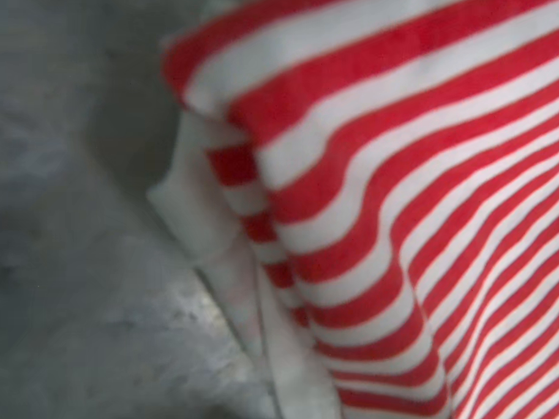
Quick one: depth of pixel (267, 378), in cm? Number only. 9.1
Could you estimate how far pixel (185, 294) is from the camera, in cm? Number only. 7.9
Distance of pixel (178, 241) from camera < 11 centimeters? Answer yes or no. yes
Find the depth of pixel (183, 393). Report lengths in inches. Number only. 3.3
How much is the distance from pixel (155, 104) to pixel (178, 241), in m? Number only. 0.020
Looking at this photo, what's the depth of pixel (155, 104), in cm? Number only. 6.8
